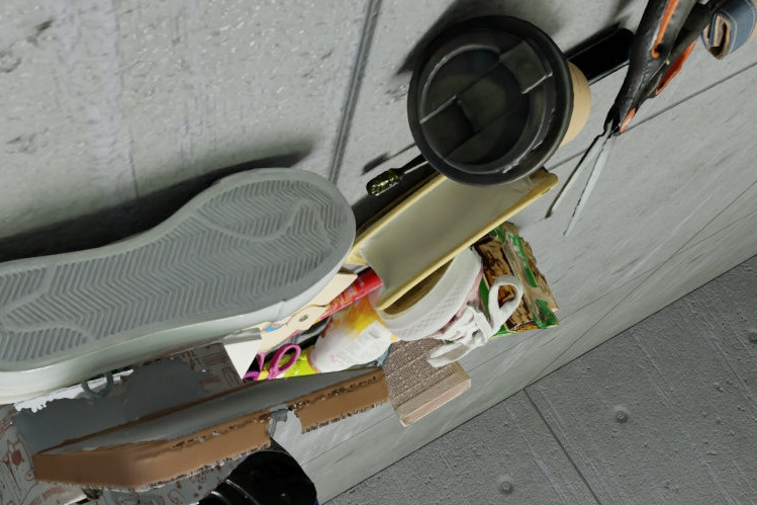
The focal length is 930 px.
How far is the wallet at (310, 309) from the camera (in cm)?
77.2
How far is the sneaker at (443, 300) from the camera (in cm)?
82.1
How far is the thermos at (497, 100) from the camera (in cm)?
54.9
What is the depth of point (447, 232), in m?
0.71
